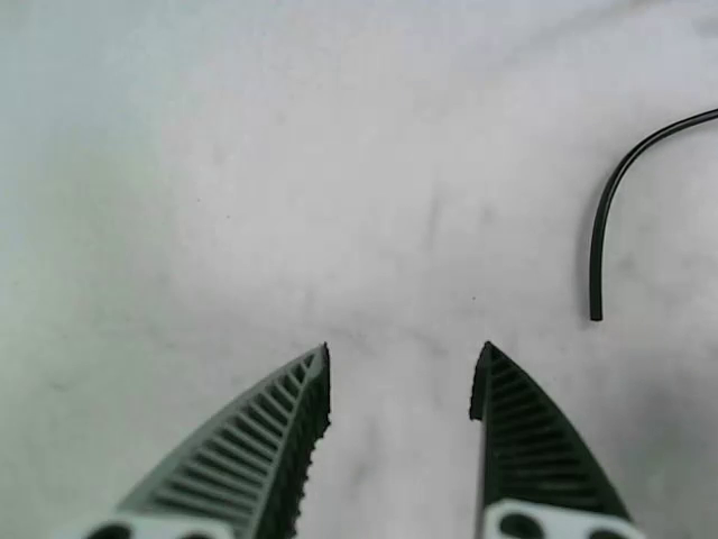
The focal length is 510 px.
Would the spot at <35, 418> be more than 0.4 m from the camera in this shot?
No
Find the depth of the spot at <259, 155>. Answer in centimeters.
About 17.4 cm
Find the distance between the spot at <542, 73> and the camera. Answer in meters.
About 0.168 m
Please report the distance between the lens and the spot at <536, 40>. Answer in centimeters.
About 17.0 cm
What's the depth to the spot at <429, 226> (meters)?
About 0.164 m
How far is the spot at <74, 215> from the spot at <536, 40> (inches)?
About 6.6 in
